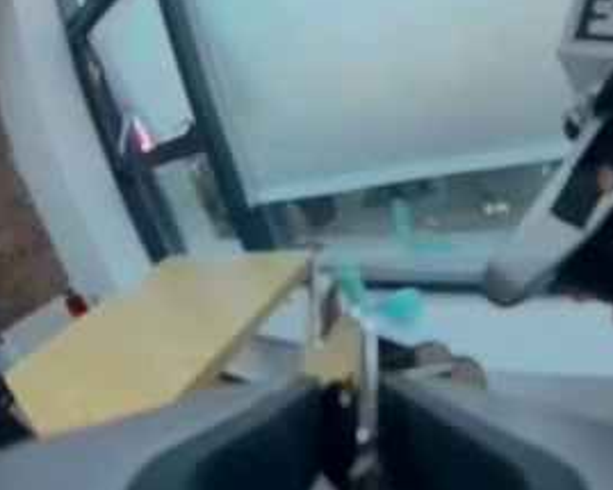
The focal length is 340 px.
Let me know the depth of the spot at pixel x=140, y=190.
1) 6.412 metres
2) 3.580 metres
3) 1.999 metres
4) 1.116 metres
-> 3) 1.999 metres
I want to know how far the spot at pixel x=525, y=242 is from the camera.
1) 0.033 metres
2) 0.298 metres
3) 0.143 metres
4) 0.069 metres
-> 3) 0.143 metres
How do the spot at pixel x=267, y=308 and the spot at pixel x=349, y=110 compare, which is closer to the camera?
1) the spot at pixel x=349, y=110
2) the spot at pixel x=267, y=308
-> 2) the spot at pixel x=267, y=308
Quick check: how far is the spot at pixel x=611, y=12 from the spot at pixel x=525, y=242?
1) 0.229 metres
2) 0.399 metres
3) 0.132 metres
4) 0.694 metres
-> 3) 0.132 metres
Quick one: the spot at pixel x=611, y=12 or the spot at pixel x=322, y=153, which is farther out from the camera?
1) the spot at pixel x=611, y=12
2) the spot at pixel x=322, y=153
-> 2) the spot at pixel x=322, y=153
